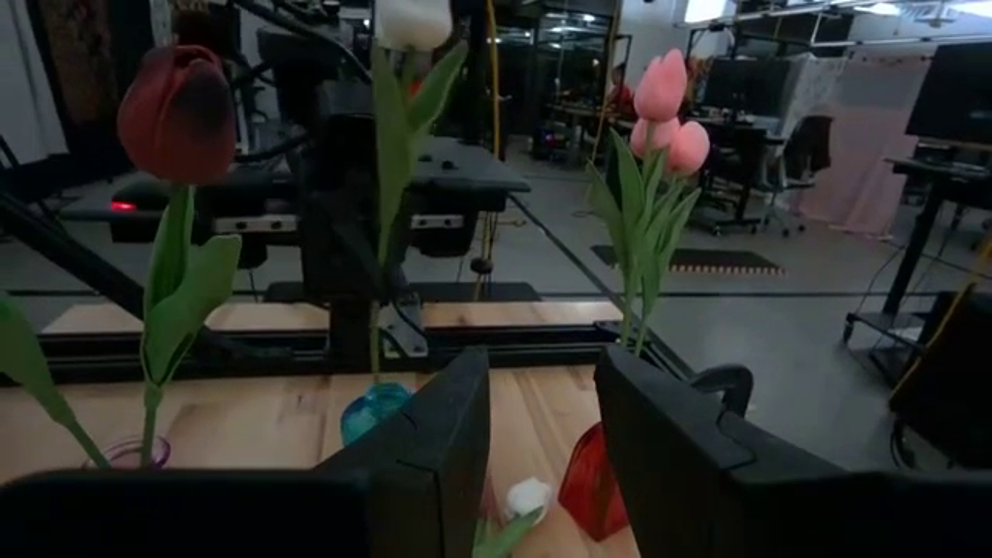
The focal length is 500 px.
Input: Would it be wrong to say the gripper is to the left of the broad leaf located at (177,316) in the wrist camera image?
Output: Yes
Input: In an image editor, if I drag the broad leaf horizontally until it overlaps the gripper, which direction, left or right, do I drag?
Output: Right
